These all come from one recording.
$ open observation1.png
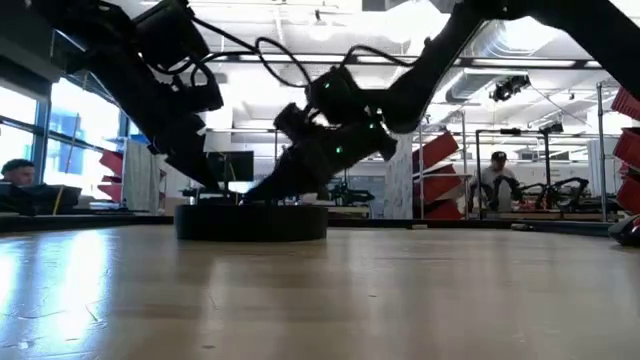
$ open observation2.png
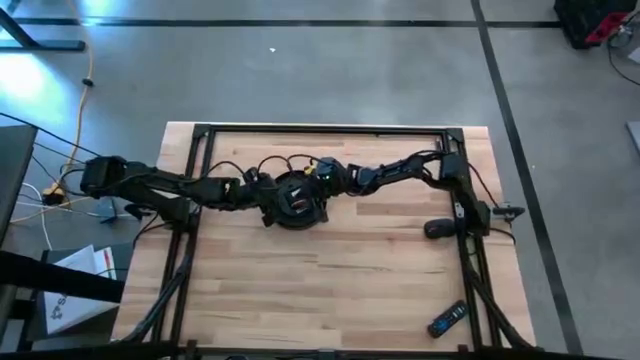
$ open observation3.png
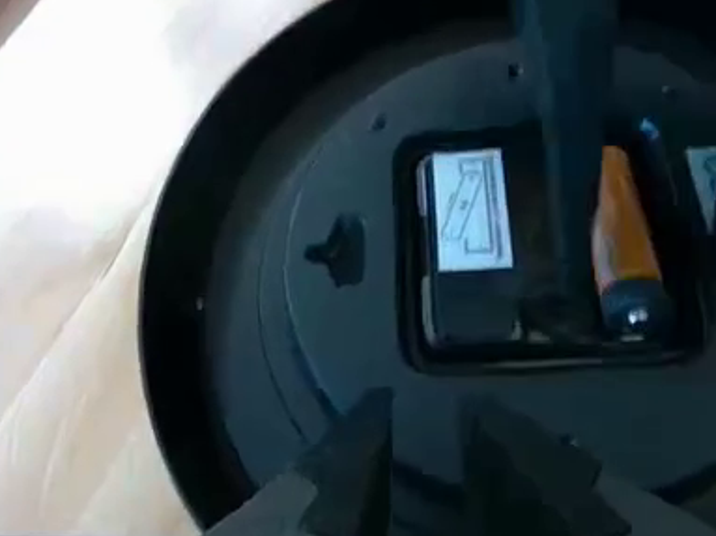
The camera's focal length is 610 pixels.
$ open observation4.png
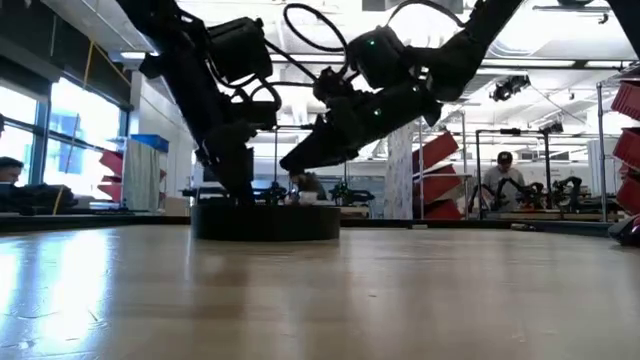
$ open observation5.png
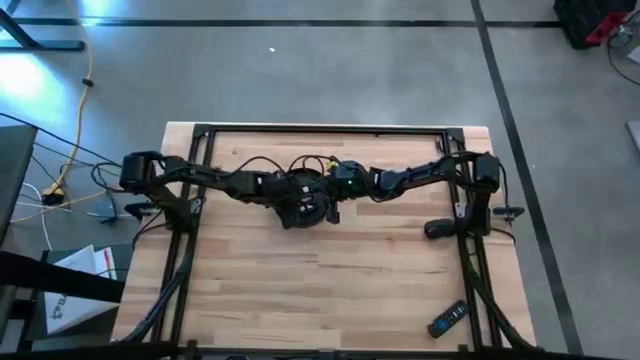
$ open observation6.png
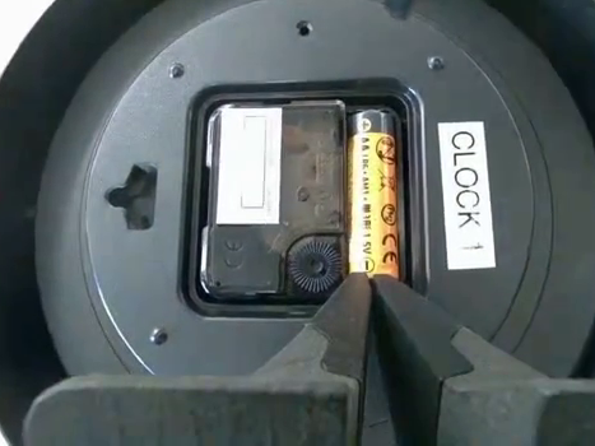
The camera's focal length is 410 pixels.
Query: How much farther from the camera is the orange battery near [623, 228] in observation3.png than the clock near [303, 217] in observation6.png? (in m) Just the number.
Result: 0.032
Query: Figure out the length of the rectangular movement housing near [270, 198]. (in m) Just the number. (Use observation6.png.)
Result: 0.051
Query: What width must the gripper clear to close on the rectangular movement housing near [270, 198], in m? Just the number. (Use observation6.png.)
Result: 0.036
